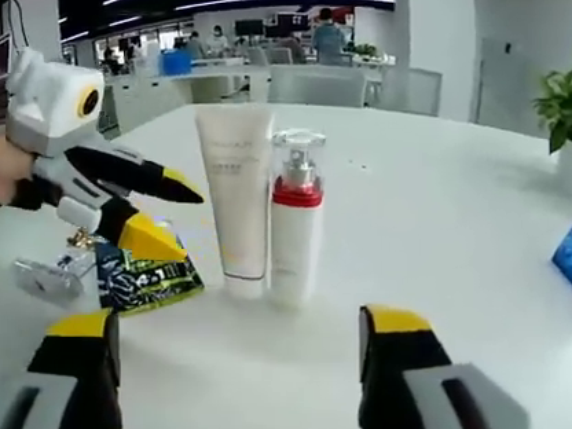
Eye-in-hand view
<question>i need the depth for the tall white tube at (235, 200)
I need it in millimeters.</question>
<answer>About 225 mm</answer>
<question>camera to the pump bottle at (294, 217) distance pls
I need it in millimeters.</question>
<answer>About 220 mm</answer>
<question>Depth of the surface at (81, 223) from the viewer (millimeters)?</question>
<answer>About 169 mm</answer>
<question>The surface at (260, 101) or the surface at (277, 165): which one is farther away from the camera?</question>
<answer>The surface at (260, 101)</answer>
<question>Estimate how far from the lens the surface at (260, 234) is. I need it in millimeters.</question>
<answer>About 246 mm</answer>
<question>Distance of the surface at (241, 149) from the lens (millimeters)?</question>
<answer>About 207 mm</answer>
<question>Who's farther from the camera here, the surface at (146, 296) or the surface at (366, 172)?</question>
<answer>The surface at (366, 172)</answer>
